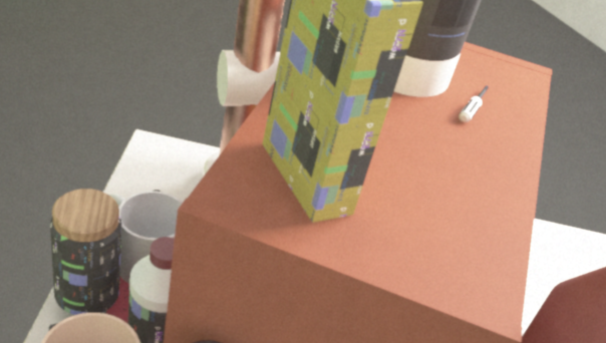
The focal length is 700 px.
Prompt: How far is the jar at (85, 251) from where the picture was taken?
Response: 25.8 inches

Prompt: The screwdriver at (472, 106) from the jar at (85, 251), distance?
Response: 15.4 inches

Prompt: How far into the scene is the surface at (285, 64), counting from the camera?
Response: 20.8 inches

Prompt: I'd like the distance from the camera to the screwdriver at (472, 106).
Response: 26.6 inches

Prompt: I want the depth gap: how far behind the box at (336, 76) is the surface at (146, 318)?
Response: 7.6 inches

Prompt: What depth would a depth sensor at the camera report for the surface at (131, 71)?
Response: 95.8 inches

Prompt: Which lies at the greater depth: the surface at (201, 58) or the surface at (226, 323)?
Response: The surface at (201, 58)

Prompt: Estimate depth: the surface at (531, 188).
Response: 24.1 inches

